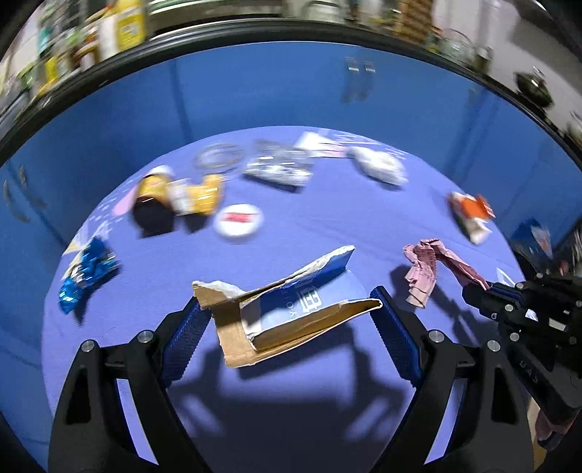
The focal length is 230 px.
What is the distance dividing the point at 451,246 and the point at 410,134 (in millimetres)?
636

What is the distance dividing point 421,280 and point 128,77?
442mm

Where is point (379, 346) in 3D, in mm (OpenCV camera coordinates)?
(66, 82, 146)

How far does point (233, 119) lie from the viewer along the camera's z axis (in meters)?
0.367

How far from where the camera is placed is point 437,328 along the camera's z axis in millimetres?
150

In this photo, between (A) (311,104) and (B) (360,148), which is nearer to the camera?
(B) (360,148)

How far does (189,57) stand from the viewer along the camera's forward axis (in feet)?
0.794

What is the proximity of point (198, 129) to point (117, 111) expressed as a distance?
0.159 meters

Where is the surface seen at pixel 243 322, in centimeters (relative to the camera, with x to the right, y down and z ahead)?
(-2.4, 4.3, 10.7)

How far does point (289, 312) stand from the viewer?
0.113 metres

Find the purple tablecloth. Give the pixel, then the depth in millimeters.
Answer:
(291, 419), 113 millimeters

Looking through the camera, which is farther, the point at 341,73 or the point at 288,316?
the point at 341,73

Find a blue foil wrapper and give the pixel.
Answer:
(86, 269)

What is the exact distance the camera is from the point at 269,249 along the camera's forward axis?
0.197 meters

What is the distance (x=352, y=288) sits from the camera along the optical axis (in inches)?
4.83

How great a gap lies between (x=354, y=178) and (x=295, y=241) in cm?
12.1

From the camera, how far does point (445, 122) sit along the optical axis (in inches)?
27.70

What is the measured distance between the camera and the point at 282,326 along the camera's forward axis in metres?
0.094

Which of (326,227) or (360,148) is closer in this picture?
(326,227)
